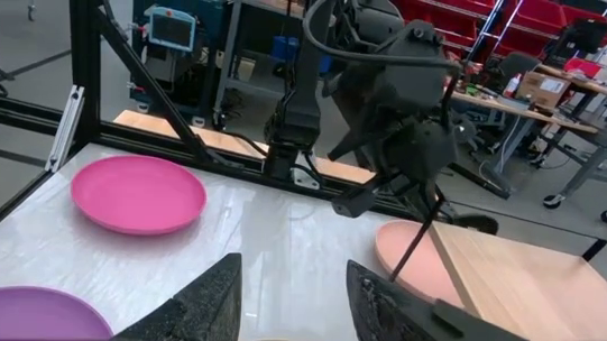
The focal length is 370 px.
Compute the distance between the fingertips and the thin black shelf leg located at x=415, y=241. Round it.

Approx. 39 centimetres.

